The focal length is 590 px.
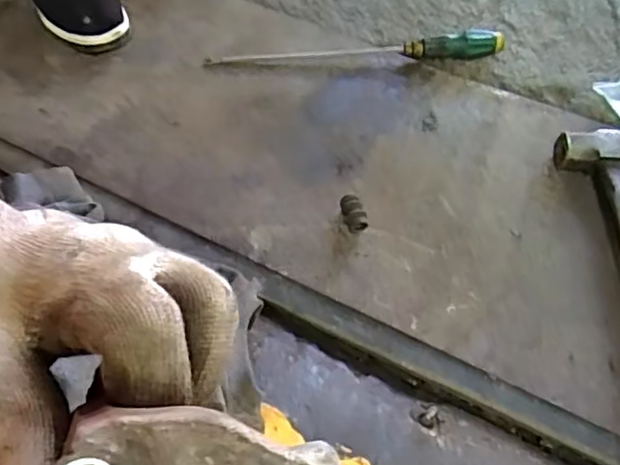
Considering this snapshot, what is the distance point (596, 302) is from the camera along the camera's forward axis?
598mm

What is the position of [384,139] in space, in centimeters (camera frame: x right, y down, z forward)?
(8.8, -11.0, 70.2)

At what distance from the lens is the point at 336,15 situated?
822 mm

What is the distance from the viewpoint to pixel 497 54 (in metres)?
0.775

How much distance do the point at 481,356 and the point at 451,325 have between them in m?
0.039

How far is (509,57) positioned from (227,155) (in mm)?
393

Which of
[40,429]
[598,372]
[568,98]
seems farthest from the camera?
[568,98]

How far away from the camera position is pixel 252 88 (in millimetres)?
744

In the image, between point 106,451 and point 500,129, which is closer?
point 106,451

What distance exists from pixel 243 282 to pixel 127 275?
0.346m

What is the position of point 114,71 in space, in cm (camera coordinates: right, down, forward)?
(-25.5, -20.9, 74.8)

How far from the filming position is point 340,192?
660 mm

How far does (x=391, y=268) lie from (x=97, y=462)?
481 mm

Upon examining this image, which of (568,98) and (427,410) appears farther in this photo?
(568,98)

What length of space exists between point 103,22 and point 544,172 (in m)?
0.570

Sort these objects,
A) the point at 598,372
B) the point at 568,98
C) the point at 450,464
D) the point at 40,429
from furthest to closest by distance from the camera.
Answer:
the point at 568,98, the point at 598,372, the point at 450,464, the point at 40,429

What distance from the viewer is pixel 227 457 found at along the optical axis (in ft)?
0.546

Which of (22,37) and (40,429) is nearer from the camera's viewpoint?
(40,429)

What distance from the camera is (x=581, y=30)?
0.803 meters

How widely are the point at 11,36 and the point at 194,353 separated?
75.9cm

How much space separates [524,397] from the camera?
1.828ft

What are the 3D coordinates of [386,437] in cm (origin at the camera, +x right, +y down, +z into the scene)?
(6.5, 17.4, 51.5)

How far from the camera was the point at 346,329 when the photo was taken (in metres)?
0.593
